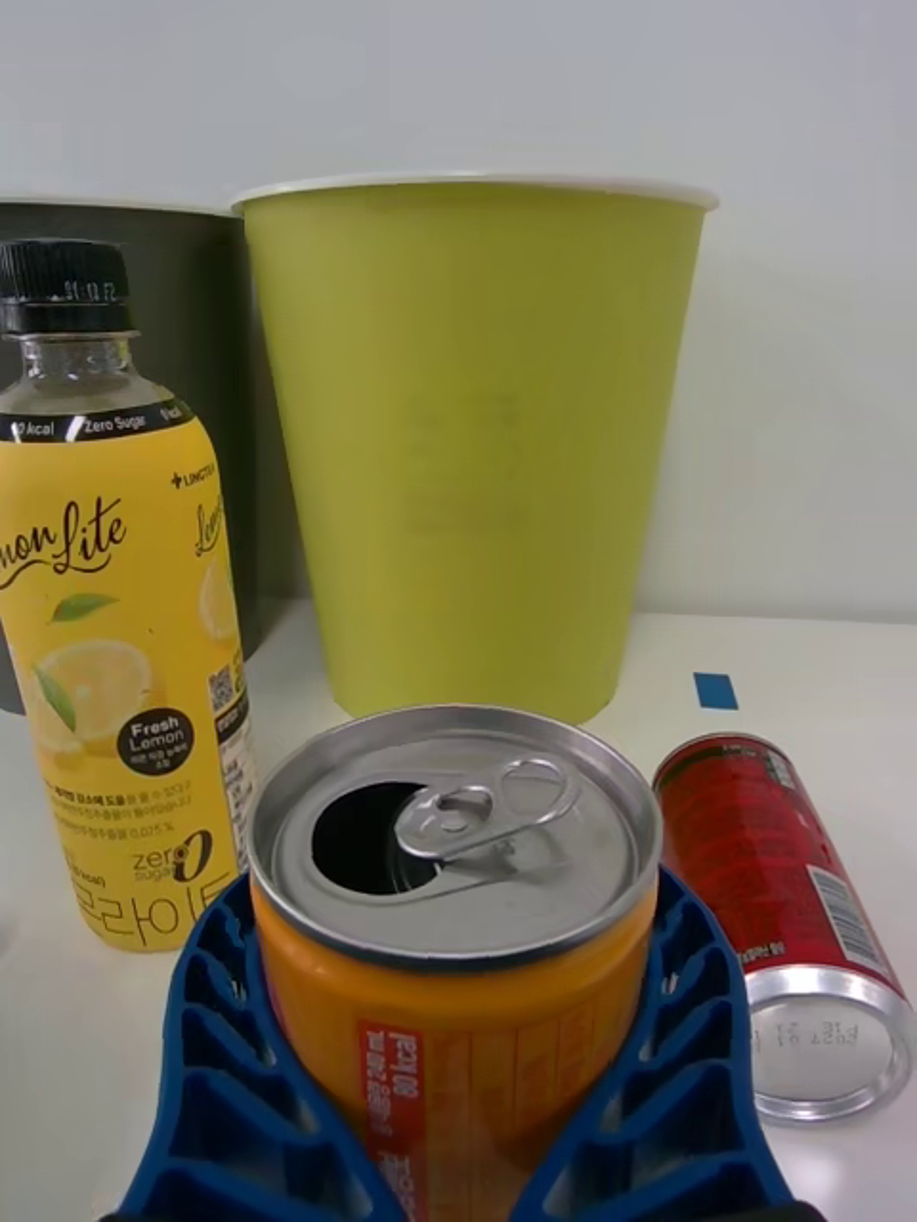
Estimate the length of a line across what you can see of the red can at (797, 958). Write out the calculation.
Real size: about 11.1 cm
Endpoints: (717, 735), (854, 1114)
Apparent size = sqrt((854 - 717)^2 + (1114 - 735)^2) = 403 px
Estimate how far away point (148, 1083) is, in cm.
20.0
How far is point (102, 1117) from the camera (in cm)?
19.1
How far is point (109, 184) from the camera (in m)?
0.413
